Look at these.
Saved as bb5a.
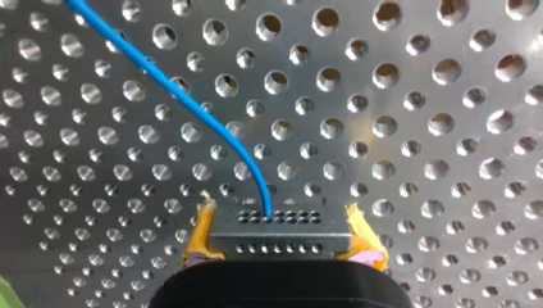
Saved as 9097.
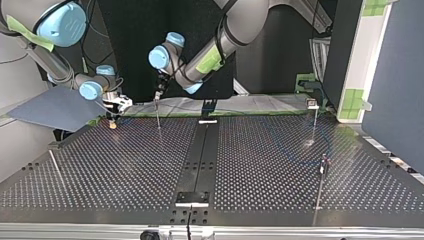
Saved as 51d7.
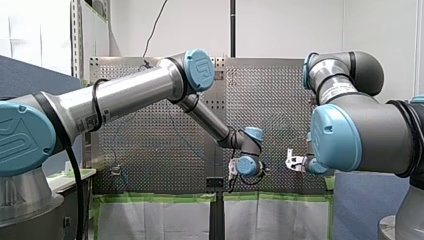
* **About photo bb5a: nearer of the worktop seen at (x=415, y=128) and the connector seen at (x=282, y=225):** connector
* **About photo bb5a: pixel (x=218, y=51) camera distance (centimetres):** 15
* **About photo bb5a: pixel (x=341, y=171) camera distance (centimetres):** 17
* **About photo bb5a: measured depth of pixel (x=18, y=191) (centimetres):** 21
